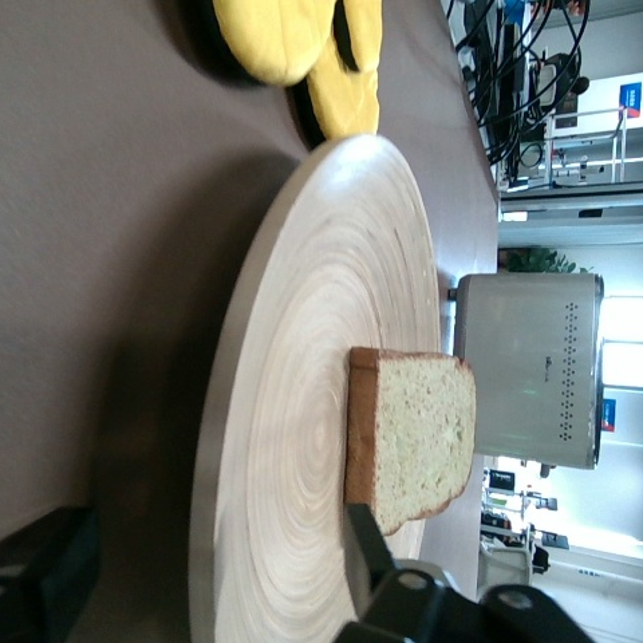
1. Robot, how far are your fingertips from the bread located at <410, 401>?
About 8 in straight-line.
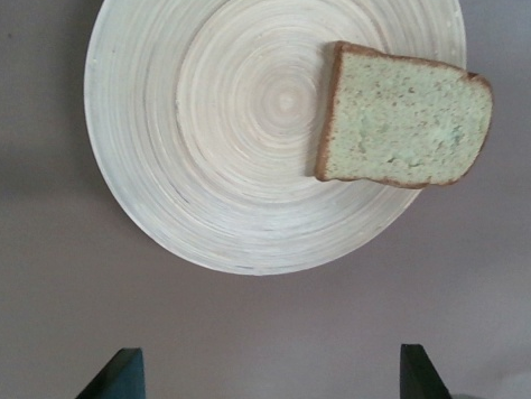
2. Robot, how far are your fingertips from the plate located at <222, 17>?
About 9 in straight-line.
